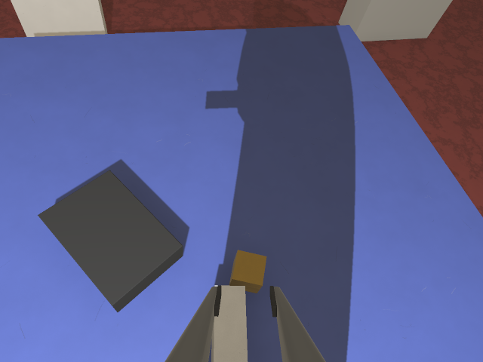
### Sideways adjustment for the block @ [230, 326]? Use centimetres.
Just about 1.5 centimetres to the left.

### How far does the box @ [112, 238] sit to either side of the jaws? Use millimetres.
147 millimetres to the left.

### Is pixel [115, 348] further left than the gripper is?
Yep

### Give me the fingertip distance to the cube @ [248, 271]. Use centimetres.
24.3 centimetres, roughly.

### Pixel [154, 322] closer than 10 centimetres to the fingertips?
Nope

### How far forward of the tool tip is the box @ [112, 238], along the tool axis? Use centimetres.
Roughly 22.3 centimetres.

